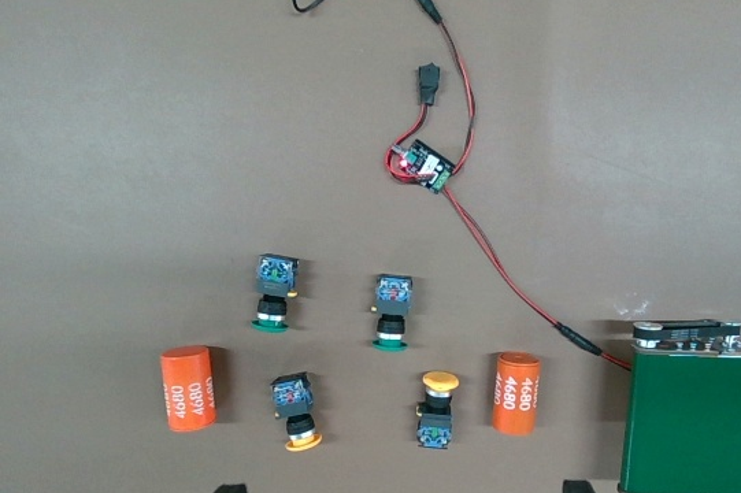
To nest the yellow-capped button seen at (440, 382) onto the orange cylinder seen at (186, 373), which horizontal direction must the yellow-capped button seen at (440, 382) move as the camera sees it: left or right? Left
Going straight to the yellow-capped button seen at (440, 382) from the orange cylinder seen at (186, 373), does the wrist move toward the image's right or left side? Right
